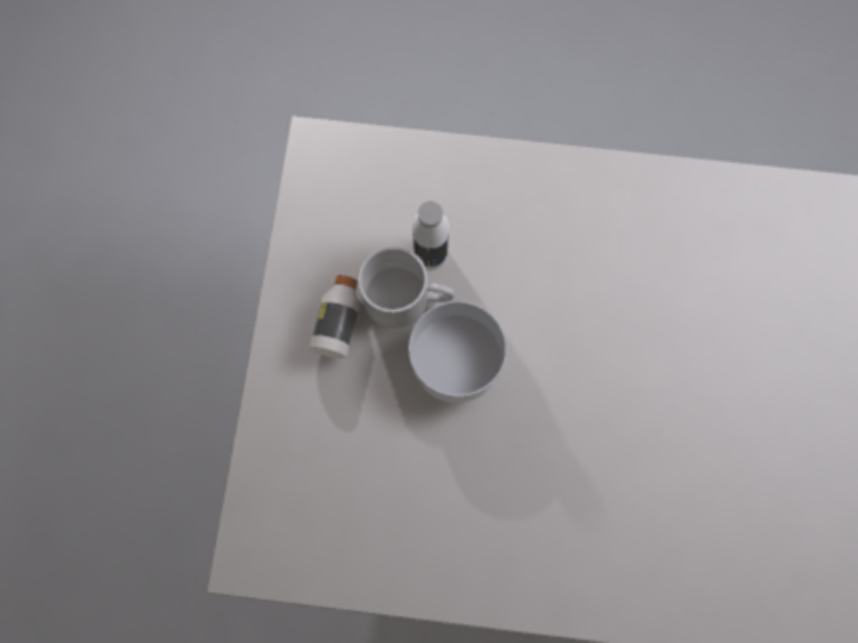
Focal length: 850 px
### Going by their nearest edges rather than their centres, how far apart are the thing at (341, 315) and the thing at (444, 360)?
8 centimeters

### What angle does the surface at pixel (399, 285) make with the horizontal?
0°

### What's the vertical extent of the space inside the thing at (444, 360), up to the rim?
5 centimeters

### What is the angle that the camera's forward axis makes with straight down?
16°

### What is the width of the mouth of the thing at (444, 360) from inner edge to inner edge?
12 centimeters

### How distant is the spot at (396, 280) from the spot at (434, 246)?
10 centimeters

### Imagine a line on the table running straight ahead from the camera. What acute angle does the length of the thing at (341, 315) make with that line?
14°

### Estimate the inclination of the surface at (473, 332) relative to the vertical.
89°

